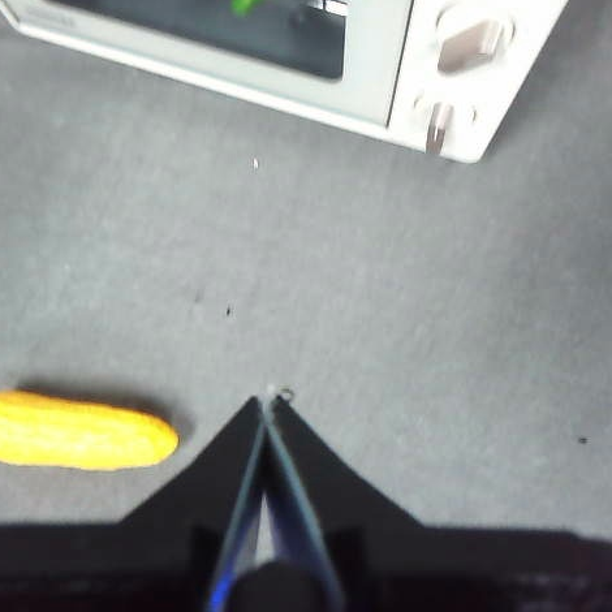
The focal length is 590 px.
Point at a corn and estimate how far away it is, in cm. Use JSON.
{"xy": [73, 430], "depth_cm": 36.9}
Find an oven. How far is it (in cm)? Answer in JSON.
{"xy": [362, 39], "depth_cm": 32.2}
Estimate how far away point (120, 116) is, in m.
0.460
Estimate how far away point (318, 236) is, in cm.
42.6
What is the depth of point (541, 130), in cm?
43.1
